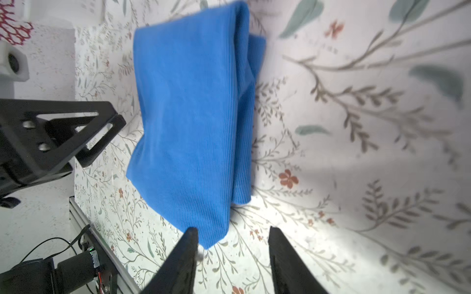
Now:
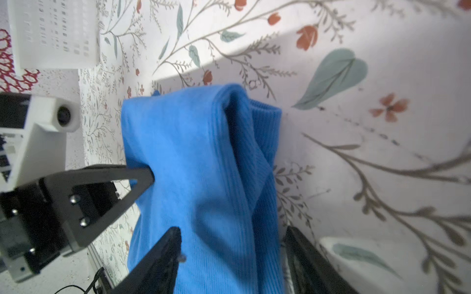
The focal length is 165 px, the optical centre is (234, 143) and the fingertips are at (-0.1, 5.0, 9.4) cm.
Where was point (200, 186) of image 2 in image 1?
[206, 82]
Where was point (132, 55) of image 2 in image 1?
[142, 11]
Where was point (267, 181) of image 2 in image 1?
[249, 87]
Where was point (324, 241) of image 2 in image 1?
[290, 127]
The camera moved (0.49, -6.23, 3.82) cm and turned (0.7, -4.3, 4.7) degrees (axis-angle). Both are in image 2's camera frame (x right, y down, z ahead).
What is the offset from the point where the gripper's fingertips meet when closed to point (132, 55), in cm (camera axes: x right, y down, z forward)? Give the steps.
Match in image 1: (142, 11)
Lens distortion: small, but non-square pixels can throw off triangulation
Depth ≈ 23.0 cm
Right of the camera ≈ -14.3 cm
Down from the camera ≈ -11.5 cm
Offset = (right, down, depth) − fingertips = (-14.3, -11.5, 23.0) − (-0.1, 5.0, 9.4) = (-14.2, -16.5, 13.6) cm
Between the fingers? no
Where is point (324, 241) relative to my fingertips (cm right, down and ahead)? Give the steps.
Match in image 1: (290, 127)
Lens distortion: small
With the camera's turn undone = (290, 127) rotated by (-0.7, 4.3, -4.7) degrees = (303, 123)
Disparity in y = 123 − 241 = -118 px
Pixels from centre = 123 − 143 = -20 px
Depth = (focal length × move down − pixels from centre × move ahead) ÷ disparity = (165 × (-6.23) − (-20) × 3.82) ÷ (-118) = (-1027.95 − (-76.4)) ÷ (-118) = -951.55 ÷ (-118) = 8.1 cm
Right of the camera ≈ 4.4 cm
Down from the camera ≈ 4.5 cm
Offset = (right, down, depth) − fingertips = (4.4, 4.5, 8.1) − (-0.1, 5.0, 9.4) = (4.5, -0.5, -1.3) cm
Between the fingers? maybe
